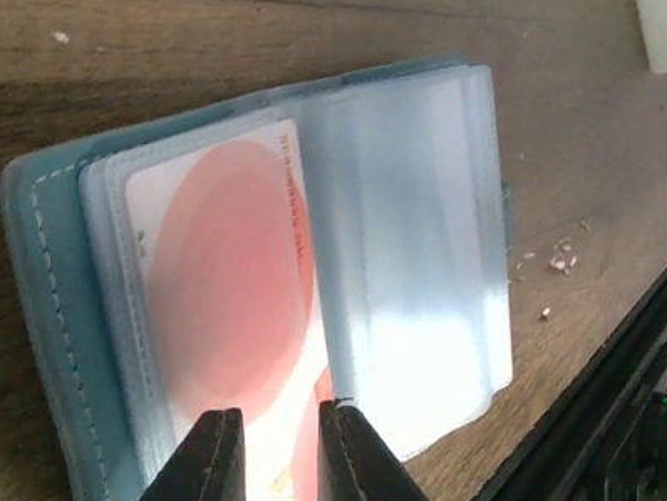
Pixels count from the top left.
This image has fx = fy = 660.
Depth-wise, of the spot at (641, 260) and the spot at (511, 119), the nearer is the spot at (511, 119).
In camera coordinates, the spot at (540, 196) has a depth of 29.5 centimetres.
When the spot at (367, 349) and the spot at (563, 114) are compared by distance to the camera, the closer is the spot at (367, 349).
